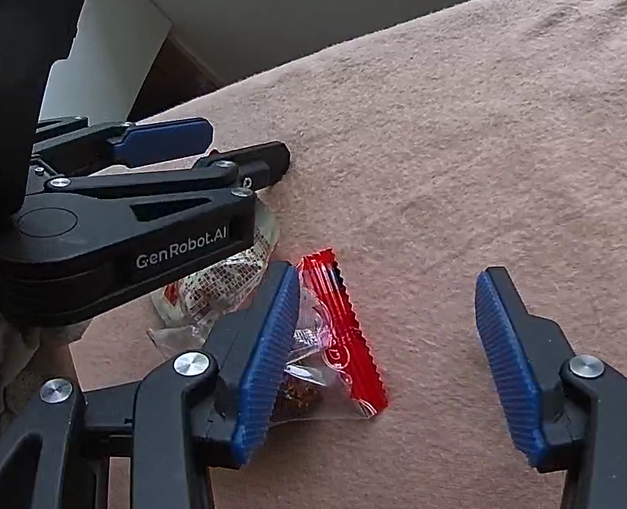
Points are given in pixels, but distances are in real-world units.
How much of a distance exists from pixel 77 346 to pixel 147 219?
7.05 inches

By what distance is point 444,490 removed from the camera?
0.12m

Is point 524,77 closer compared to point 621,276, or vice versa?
point 621,276

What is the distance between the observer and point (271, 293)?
0.11 m

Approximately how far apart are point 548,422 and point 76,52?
2.408 feet

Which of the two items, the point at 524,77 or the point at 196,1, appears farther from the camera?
the point at 196,1

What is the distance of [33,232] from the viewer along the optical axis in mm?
99

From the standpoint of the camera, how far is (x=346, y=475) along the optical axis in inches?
5.42

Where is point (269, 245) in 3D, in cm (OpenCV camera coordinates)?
(-1.8, -0.4, 18.8)

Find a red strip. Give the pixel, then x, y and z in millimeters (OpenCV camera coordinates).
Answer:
(341, 330), at (8, 24, 145)

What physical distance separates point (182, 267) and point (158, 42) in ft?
2.46

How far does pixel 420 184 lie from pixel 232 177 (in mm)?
65

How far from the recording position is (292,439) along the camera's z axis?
15.3 cm

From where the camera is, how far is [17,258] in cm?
9.0

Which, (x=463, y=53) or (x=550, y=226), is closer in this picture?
(x=550, y=226)

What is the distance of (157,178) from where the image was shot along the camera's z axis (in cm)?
13.6

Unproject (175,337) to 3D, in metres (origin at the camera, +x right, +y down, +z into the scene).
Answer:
(-0.057, 0.036, 0.187)

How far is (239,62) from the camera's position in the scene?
814 millimetres
